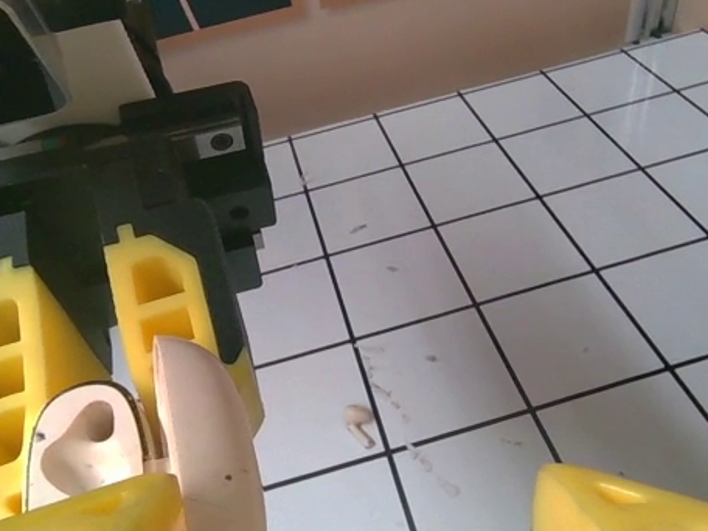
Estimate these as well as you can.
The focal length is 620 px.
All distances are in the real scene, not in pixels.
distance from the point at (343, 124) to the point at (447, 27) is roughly 18 centimetres
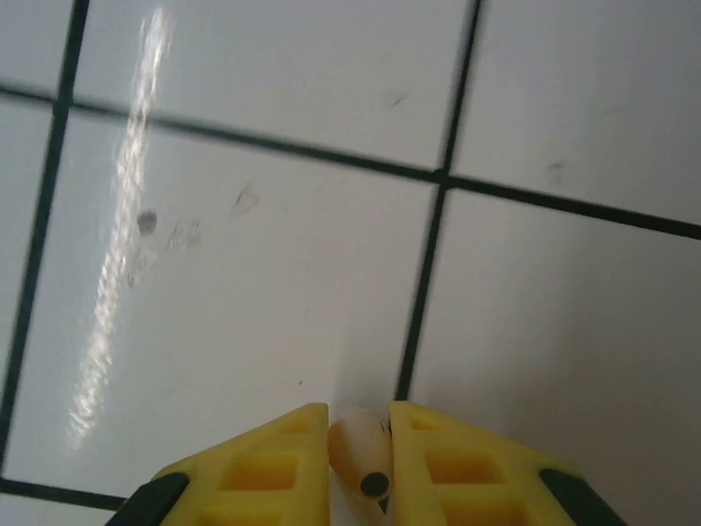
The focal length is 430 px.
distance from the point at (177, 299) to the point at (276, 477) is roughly 6 centimetres
